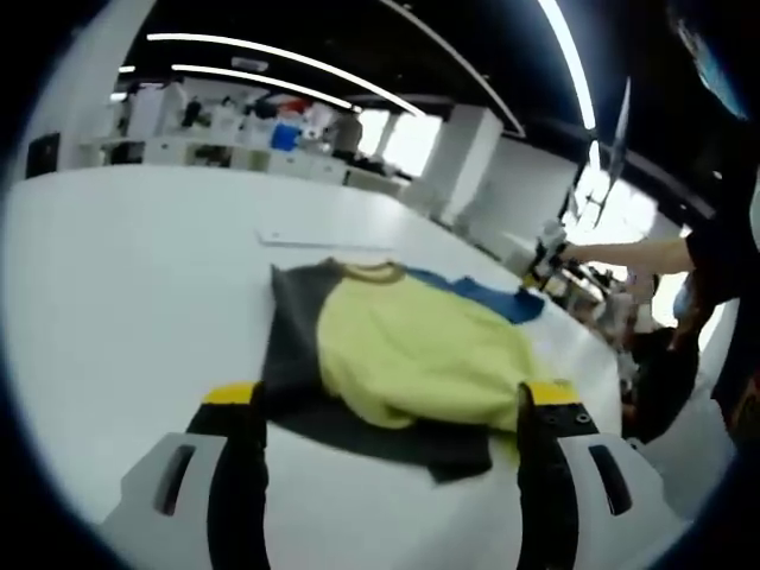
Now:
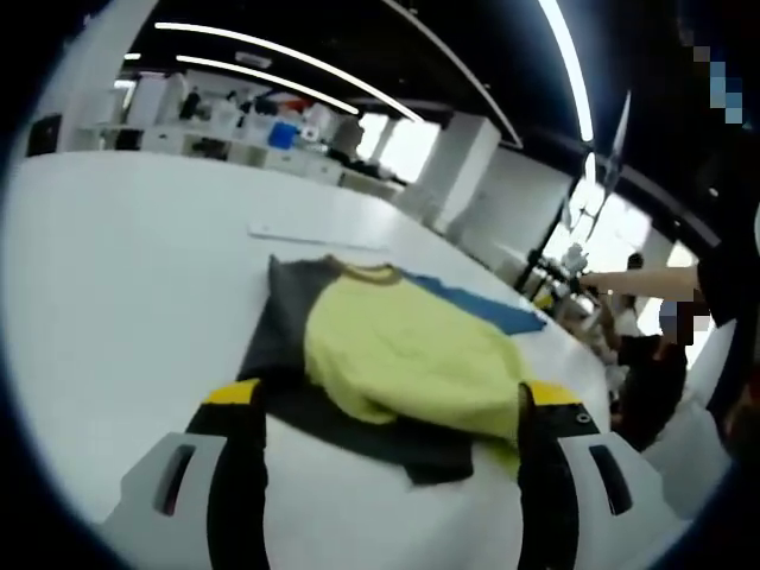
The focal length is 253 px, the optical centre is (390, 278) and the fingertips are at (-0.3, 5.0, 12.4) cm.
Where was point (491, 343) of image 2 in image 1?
[499, 339]
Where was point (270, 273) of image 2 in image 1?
[273, 282]
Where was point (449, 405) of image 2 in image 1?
[461, 403]
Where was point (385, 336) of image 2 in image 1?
[394, 338]
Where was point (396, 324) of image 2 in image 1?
[404, 324]
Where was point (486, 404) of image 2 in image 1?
[498, 400]
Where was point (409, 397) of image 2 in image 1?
[423, 398]
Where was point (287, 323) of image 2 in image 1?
[298, 332]
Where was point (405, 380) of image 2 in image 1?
[417, 381]
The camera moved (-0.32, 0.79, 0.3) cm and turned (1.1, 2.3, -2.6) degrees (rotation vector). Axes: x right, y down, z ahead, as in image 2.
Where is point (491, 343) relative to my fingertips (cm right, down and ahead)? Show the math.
Match in image 1: (499, 339)
Lens distortion: small
Corrected for the turn = (499, 339) rotated by (-1.1, -2.3, 2.6) degrees = (485, 348)
Disparity in x = 485 − 491 = -6 px, too small to triangulate
Depth ≈ 33.1 cm
Right of the camera ≈ 14.4 cm
Down from the camera ≈ 9.2 cm
From the fingertips = (right, down, depth) − fingertips = (14.4, 9.2, 33.1) − (-0.3, 5.0, 12.4) = (14.7, 4.2, 20.7) cm
Between the fingers? no
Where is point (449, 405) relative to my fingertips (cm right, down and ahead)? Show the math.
Match in image 1: (461, 403)
Lens distortion: too large to triangulate
Depth ≈ 16.1 cm
Right of the camera ≈ 4.2 cm
Down from the camera ≈ 9.1 cm
From the fingertips = (right, down, depth) − fingertips = (4.2, 9.1, 16.1) − (-0.3, 5.0, 12.4) = (4.5, 4.1, 3.7) cm
Between the fingers? no
